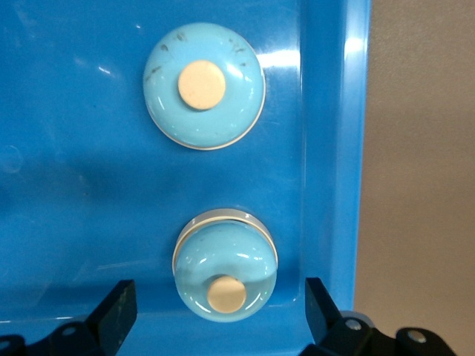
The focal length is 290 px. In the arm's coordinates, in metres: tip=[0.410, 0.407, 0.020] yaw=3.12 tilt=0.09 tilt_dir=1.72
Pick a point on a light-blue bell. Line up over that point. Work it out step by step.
Light-blue bell: pixel (224, 268)
Where the gripper would land: (220, 283)
Offset right in the picture ≈ 0.004 m
Offset up in the picture ≈ 0.016 m
Picture right, in the arm's axes = (cos(yaw), sin(yaw)) = (cos(3.12), sin(3.12)) = (-1.000, 0.022)
Picture up, in the arm's axes = (-sin(yaw), cos(yaw)) = (-0.022, -1.000)
Move = offset right × picture right + offset up × picture up = 0.004 × (-1.000, 0.022) + 0.016 × (-0.022, -1.000) = (-0.004, -0.016) m
Goal = tip + move = (0.410, 0.407) + (-0.004, -0.016) = (0.406, 0.391) m
Length of the move = √((-0.004)² + (-0.016)²) = 0.016 m
Lined up before moving (within 0.02 m)? 0.016 < 0.02, so yes
